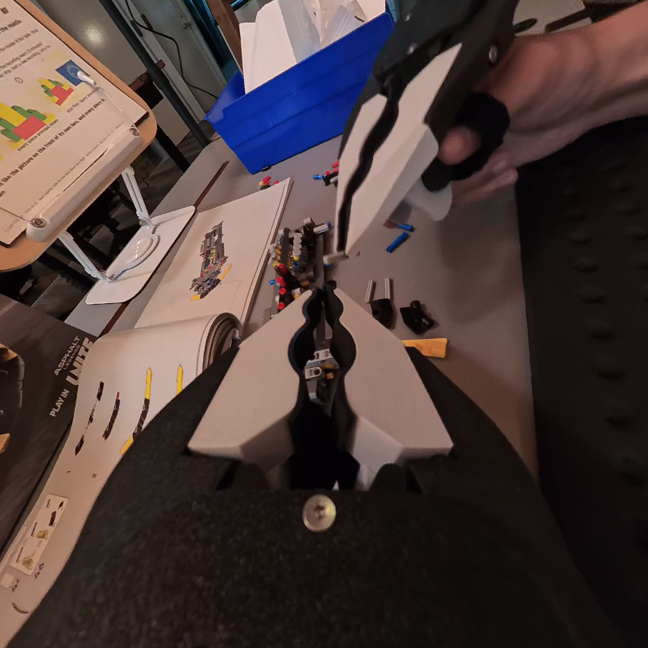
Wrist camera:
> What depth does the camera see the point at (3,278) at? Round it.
1.56 metres
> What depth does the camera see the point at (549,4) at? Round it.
0.37 metres
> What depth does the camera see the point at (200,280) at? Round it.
0.36 metres
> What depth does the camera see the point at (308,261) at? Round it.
0.28 metres
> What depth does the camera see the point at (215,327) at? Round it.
0.24 metres
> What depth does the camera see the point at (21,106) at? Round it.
0.33 metres
